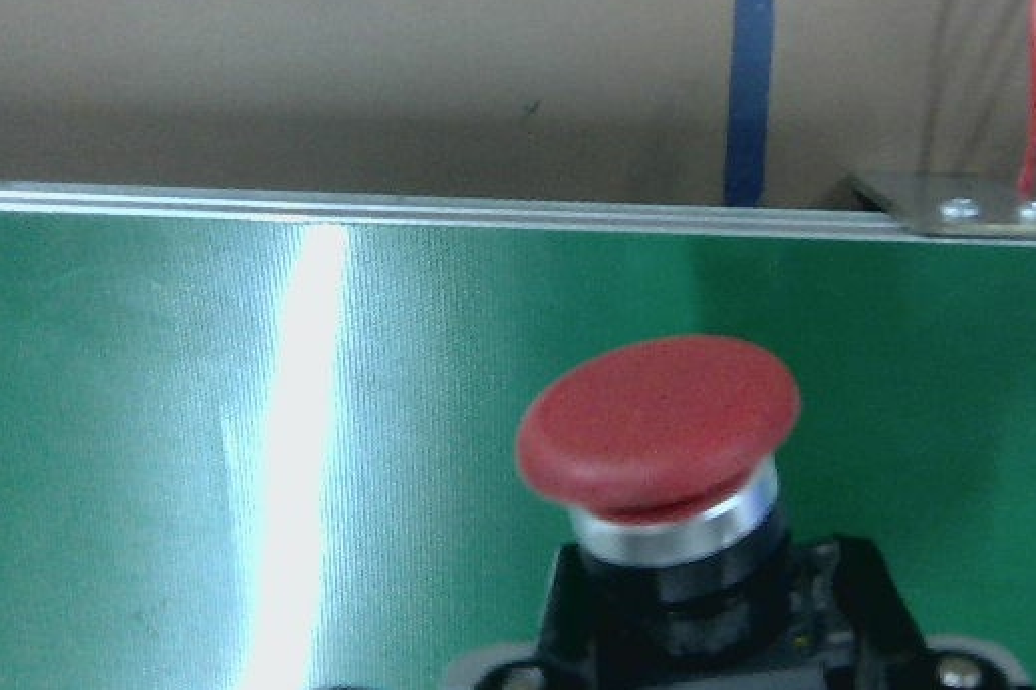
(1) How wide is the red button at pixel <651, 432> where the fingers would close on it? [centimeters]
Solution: 4.2 cm.
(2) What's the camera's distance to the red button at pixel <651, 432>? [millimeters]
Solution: 133 mm.
